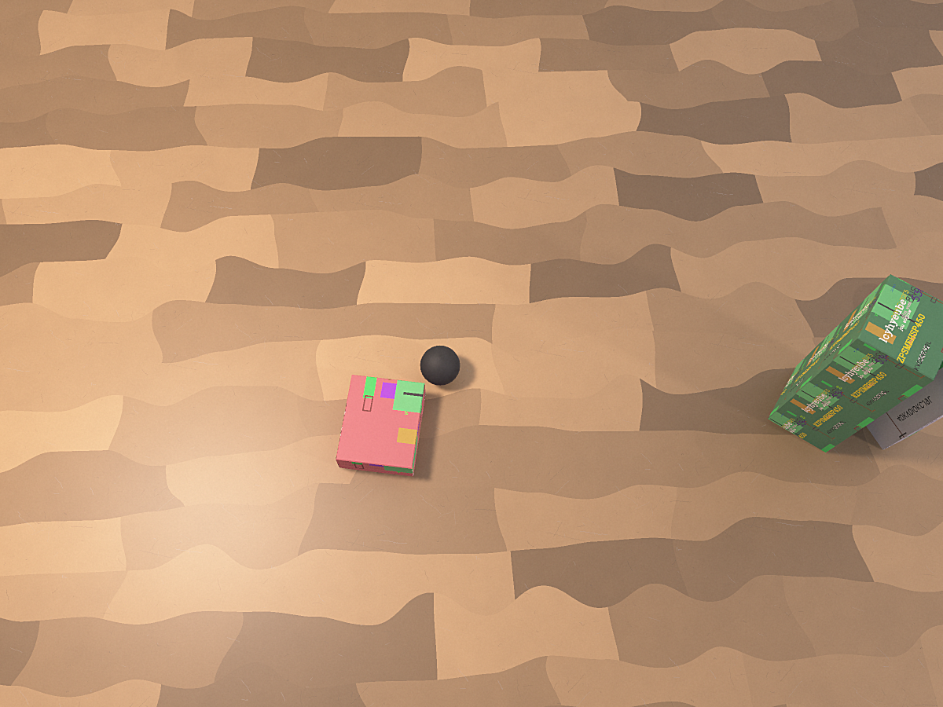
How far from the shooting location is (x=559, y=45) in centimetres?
99.3

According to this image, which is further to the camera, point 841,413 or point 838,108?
point 838,108

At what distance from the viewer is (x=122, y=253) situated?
2.826ft

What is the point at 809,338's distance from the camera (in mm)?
840

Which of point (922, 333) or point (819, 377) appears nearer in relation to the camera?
point (922, 333)

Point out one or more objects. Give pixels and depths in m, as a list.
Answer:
- box [864,365]: 0.646 m

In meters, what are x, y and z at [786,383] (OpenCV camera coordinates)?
(0.322, 0.031, 0.818)

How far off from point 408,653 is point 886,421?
500 mm

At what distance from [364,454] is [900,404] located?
50.0 cm

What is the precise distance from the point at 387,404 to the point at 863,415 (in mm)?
430

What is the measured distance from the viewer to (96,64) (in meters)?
0.964

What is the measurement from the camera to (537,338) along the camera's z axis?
2.730 ft

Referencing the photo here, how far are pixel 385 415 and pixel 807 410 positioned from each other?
39.6 cm

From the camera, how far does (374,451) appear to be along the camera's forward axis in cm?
74.9

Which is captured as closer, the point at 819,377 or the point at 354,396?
the point at 819,377

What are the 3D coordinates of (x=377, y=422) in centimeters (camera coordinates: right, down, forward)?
(-8.9, 6.5, 76.1)

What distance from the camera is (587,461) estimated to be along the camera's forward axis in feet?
2.560

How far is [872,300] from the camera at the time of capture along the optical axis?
25.76 inches
